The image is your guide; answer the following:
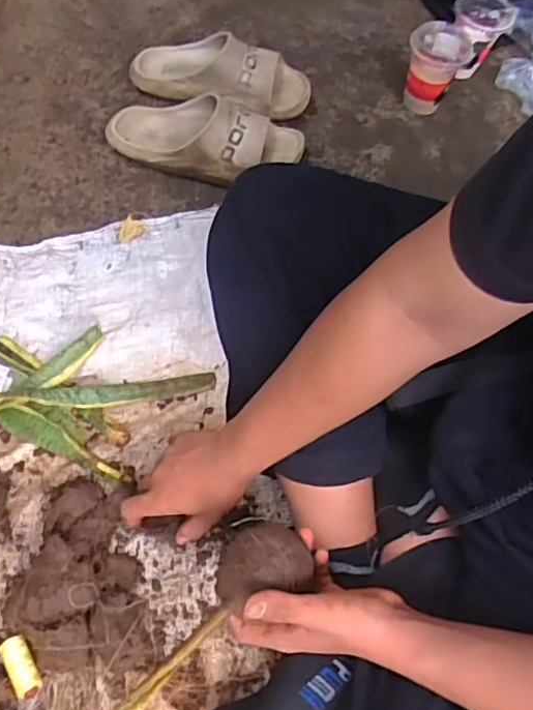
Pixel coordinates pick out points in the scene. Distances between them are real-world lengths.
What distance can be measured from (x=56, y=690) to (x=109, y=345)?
0.378 metres

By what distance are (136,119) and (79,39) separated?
0.888 ft

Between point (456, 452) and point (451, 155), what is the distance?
645mm

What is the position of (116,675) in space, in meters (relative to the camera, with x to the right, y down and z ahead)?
(-0.143, 0.305, 0.588)

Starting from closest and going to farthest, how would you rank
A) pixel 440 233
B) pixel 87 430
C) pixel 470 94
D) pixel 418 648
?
pixel 440 233 < pixel 418 648 < pixel 87 430 < pixel 470 94

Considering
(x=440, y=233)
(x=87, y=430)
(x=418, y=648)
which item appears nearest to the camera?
(x=440, y=233)

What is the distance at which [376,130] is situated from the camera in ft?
3.312

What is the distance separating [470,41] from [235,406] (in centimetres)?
78.1

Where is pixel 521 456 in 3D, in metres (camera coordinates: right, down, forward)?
(0.194, 0.077, 0.472)

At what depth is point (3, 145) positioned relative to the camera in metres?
0.944

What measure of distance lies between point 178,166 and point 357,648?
69.4 cm

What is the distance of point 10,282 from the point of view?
807 mm

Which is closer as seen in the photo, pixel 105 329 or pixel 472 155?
pixel 105 329

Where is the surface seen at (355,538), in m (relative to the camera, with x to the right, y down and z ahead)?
(0.083, 0.171, 0.578)

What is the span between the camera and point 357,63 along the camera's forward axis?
1093 mm

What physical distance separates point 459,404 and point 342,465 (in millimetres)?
130

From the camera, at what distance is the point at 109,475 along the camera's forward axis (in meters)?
0.687

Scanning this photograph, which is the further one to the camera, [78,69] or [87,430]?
[78,69]

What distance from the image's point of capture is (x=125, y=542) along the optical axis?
65.6 centimetres

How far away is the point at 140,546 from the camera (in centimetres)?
65.6

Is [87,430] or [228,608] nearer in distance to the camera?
[228,608]

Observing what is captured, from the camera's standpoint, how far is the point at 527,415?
47.2 centimetres

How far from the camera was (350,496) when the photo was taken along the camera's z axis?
574 millimetres
